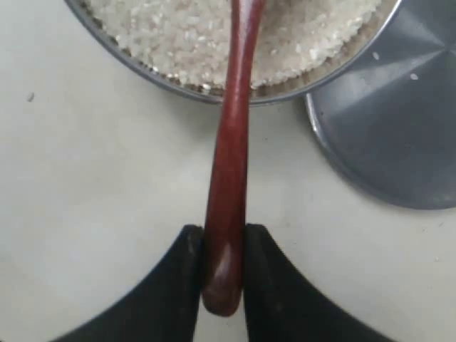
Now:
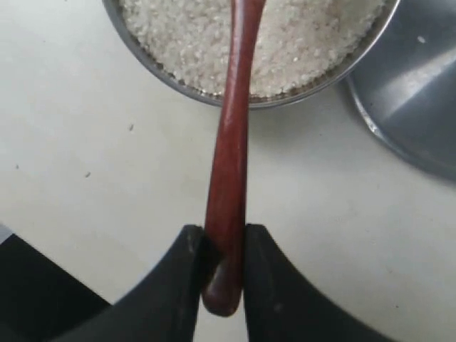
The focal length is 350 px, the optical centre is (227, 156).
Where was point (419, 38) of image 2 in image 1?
[374, 54]
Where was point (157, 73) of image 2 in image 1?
[97, 32]
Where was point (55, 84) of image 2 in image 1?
out of view
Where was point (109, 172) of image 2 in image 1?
out of view
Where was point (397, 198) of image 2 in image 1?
[327, 211]
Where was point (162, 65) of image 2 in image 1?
[100, 22]
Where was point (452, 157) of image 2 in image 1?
[382, 176]
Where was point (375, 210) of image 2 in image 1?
[305, 222]
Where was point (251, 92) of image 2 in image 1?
[215, 81]
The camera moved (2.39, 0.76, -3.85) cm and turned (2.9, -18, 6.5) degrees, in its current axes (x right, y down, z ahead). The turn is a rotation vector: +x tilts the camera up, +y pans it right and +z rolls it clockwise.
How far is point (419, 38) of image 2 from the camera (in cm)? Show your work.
In image 1: (374, 54)
Lens distortion: small
Without the rotation = (374, 54) rotated by (-2.9, 18, -6.5) degrees = (509, 28)
Disparity in x = 509 - 419 = 90 px
Pixels from centre = 509 - 227 = 282 px
Depth = (focal length * move right - pixels from centre * move ahead) / disparity = (350 * 2.39 - 282 * (-3.85)) / 90 = (836.5 - (-1085.7)) / 90 = 1922.2 / 90 = 21.4 cm
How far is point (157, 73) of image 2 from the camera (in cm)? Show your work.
In image 1: (97, 32)
Lens distortion: small
Without the rotation = (97, 32) rotated by (-2.9, 18, -6.5) degrees = (202, 67)
Disparity in x = 202 - 157 = 45 px
Pixels from centre = 202 - 227 = -25 px
Depth = (focal length * move right - pixels from centre * move ahead) / disparity = (350 * 2.39 - (-25) * (-3.85)) / 45 = (836.5 - 96.25) / 45 = 740.25 / 45 = 16.4 cm
